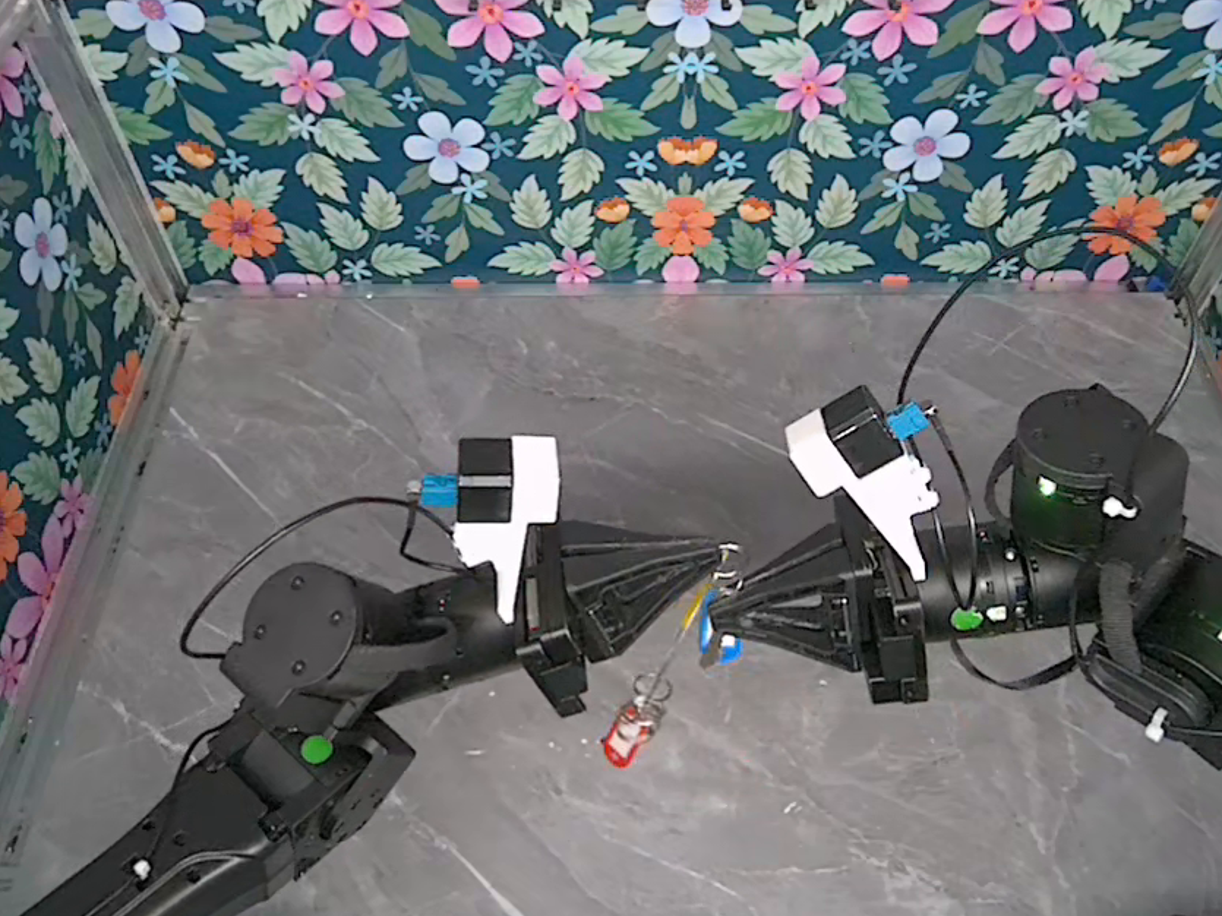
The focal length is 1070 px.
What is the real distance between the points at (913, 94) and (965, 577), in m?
0.69
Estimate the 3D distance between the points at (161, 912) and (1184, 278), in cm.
119.6
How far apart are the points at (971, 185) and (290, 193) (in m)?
0.74
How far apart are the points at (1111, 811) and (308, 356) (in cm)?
89.2
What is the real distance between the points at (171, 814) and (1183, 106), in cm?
108.4
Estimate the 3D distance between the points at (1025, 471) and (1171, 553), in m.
0.09
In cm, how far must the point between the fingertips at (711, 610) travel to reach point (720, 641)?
2.2
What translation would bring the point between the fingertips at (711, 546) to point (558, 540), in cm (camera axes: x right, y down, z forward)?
-7.8, -0.4, -0.6
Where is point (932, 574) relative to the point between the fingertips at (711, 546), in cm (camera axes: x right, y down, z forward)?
10.7, 1.1, -2.1
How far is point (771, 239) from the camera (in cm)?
122.4
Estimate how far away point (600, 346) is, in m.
1.19
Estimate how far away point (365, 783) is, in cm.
53.6
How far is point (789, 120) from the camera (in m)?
1.10
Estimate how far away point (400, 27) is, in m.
1.01
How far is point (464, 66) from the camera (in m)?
1.05
